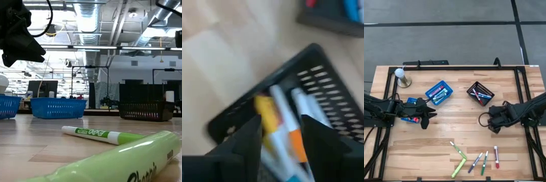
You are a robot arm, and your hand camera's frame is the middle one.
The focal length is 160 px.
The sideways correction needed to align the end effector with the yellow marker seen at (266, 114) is 1.0 centimeters left.
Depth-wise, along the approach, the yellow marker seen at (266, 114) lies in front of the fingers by 3.3 centimeters.
